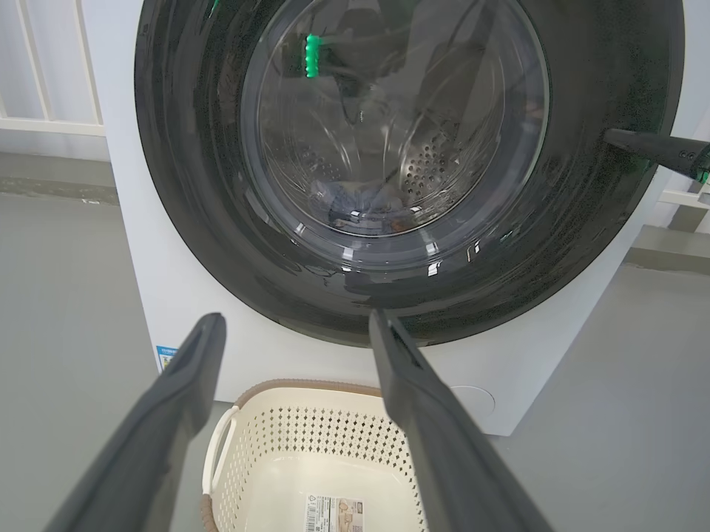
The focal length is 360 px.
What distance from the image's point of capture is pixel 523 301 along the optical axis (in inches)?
15.35

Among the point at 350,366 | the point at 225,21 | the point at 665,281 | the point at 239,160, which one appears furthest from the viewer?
the point at 665,281

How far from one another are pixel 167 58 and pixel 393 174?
23.6 cm

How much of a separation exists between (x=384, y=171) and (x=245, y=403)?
32.5cm

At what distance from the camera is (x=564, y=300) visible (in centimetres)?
44.8

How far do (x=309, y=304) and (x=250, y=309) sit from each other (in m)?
0.09

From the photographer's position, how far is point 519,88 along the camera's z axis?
32.3 cm

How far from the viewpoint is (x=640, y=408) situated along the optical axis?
702 mm

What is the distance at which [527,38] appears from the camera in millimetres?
292

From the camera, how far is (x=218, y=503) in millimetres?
369

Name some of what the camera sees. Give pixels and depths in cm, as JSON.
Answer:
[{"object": "clothes", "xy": [364, 201], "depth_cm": 40.3}]

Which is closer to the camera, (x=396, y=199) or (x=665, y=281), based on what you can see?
(x=396, y=199)

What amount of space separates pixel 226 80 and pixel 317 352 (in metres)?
0.35

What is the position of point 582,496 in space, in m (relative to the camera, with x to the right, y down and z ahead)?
(0.317, 0.325, 0.540)

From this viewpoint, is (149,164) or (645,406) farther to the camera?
(645,406)

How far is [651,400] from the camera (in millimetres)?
723

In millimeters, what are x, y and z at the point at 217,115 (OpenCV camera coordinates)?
(-128, -141, 320)

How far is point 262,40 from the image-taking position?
29.9 centimetres
